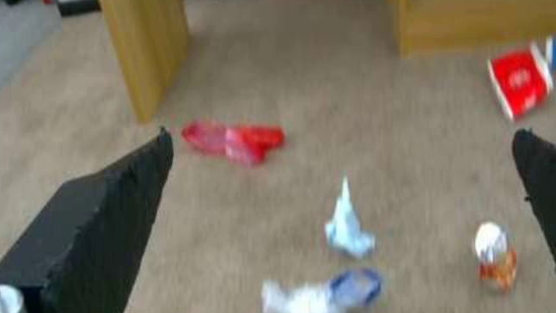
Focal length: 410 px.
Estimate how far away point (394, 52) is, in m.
1.081
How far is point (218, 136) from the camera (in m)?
0.894
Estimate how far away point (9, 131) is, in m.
1.094
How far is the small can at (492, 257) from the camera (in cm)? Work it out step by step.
Actual span: about 5.4 cm
Endpoints: (477, 260), (514, 253)
Span in the image = sqrt((514 - 477)^2 + (260 - 253)^2) = 38 px
Distance = focal length * actual span / span in the image = 410 * 5.4 / 38 = 58.3 cm
